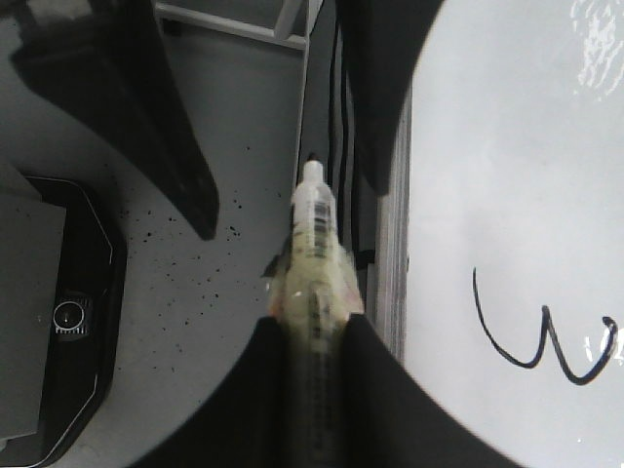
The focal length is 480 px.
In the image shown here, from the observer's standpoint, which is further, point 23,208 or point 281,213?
point 281,213

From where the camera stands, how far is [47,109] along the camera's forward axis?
3.460 feet

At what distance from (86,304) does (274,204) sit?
0.463 meters

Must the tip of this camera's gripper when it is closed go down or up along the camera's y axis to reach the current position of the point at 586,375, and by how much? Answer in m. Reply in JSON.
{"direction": "down", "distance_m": 0.038}

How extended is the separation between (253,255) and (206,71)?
18.22 inches

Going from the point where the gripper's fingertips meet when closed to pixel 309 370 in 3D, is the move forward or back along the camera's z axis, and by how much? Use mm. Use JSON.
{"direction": "back", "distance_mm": 19}

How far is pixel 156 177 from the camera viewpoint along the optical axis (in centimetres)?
12.9

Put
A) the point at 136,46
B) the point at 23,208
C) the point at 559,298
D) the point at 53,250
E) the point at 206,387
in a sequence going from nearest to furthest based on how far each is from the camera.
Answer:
1. the point at 136,46
2. the point at 559,298
3. the point at 23,208
4. the point at 53,250
5. the point at 206,387

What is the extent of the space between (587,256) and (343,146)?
30.4 cm

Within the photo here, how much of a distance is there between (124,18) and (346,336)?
0.088 metres

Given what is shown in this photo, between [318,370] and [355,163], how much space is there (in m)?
0.370

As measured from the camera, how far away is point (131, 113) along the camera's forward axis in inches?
4.49

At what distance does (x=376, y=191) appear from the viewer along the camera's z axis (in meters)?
0.148

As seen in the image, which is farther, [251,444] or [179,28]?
[179,28]

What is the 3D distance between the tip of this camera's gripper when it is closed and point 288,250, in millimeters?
31

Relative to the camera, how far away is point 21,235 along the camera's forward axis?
0.706m

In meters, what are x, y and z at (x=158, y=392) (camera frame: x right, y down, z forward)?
(-0.325, 0.348, 0.993)

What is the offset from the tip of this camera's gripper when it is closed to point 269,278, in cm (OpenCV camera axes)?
(-1.4, -1.6, 2.3)

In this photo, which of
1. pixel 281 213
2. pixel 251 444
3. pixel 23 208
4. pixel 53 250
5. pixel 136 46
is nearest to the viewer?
pixel 251 444

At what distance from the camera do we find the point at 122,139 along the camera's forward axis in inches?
4.69

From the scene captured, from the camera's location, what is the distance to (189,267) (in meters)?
1.060

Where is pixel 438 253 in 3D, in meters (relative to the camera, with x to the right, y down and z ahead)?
(0.071, 0.017, 0.276)

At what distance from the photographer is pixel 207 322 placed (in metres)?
1.045

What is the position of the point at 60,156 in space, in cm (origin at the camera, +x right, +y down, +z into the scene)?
(-55.2, -14.6, 104.3)

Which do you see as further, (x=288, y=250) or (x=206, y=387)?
(x=206, y=387)

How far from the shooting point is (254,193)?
1.132m

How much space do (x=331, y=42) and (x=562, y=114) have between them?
15.47 inches
